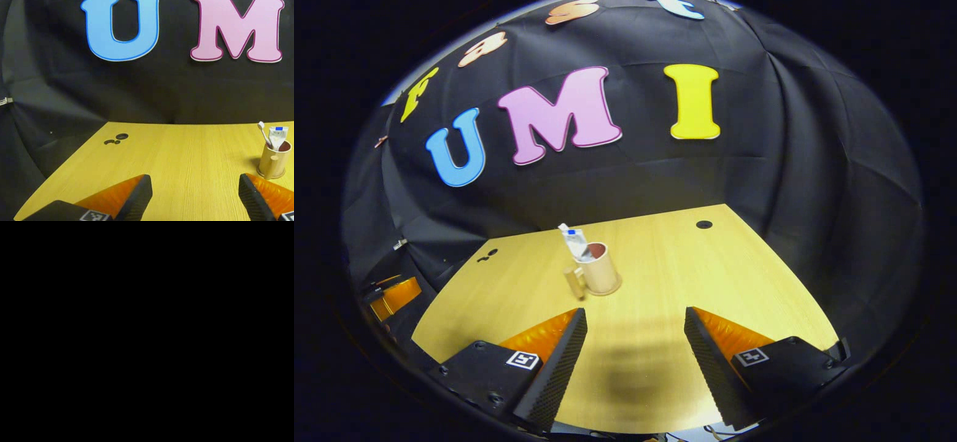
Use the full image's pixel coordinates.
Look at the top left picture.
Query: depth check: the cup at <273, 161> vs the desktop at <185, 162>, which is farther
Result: the desktop
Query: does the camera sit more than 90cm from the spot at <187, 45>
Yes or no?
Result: no
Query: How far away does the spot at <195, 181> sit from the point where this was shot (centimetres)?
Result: 41.9cm
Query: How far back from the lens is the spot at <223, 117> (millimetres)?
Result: 669mm
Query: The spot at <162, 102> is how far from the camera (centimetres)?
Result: 70.7cm
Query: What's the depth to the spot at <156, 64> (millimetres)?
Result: 620mm
